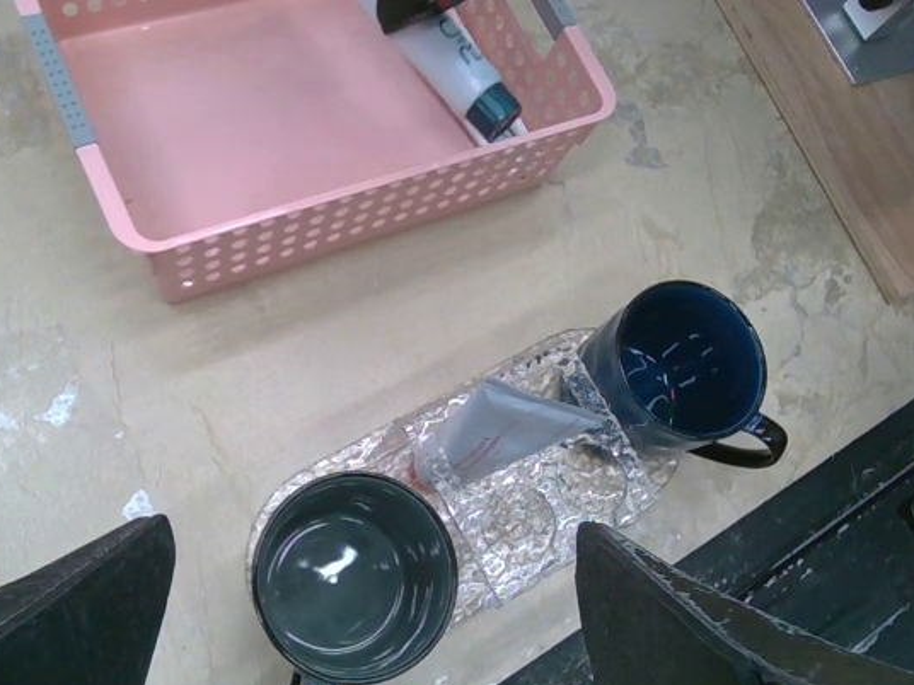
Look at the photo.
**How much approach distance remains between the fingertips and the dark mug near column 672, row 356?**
0.245 m

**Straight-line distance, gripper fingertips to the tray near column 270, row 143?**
0.381 m

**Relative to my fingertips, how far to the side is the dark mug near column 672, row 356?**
0.169 m right

